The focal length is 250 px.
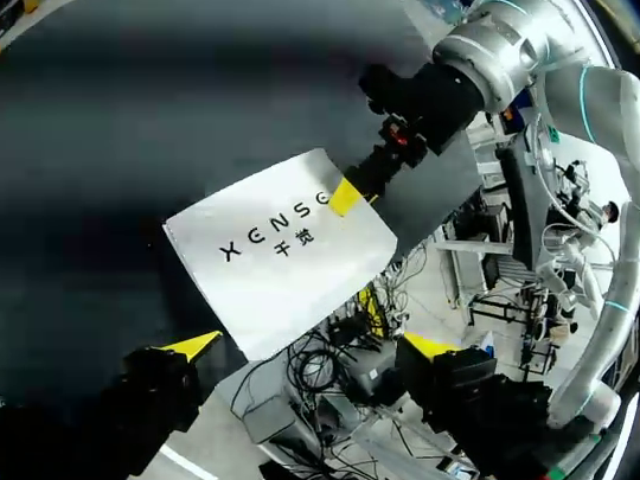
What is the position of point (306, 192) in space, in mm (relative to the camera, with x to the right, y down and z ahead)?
(-14, -48, 252)

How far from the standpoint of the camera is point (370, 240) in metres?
0.249

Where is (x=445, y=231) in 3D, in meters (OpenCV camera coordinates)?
(0.914, -0.066, 1.671)

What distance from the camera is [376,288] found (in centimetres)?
138.0

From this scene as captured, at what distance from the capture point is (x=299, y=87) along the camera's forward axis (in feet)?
1.025

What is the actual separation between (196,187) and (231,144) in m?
0.068

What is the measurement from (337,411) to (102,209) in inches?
45.88

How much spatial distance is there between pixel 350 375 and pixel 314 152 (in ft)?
3.549

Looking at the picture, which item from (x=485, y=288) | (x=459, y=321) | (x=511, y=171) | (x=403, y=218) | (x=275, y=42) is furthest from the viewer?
(x=459, y=321)

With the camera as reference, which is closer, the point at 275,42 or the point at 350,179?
the point at 350,179

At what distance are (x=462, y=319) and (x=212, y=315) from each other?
7.733ft

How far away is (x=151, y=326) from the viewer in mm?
225

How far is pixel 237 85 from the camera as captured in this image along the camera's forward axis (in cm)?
26.9

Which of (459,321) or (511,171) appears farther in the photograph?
(459,321)

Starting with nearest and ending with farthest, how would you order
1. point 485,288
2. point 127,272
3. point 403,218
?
point 127,272
point 403,218
point 485,288

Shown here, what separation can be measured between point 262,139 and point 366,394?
1.150m

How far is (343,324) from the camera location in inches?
44.79

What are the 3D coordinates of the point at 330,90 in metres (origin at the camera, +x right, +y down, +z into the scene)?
(0.017, -0.231, 0.338)

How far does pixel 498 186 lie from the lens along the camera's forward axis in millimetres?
1097

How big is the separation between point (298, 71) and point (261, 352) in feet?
1.199

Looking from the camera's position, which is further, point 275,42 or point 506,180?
point 506,180

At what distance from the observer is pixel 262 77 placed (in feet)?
0.936

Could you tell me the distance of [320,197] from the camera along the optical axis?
9.97 inches
